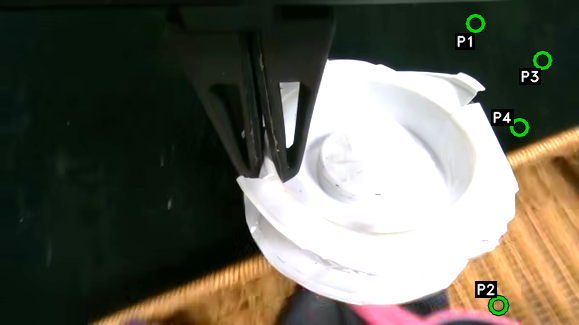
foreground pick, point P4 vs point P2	point P2
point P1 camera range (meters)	0.303
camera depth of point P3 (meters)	0.291
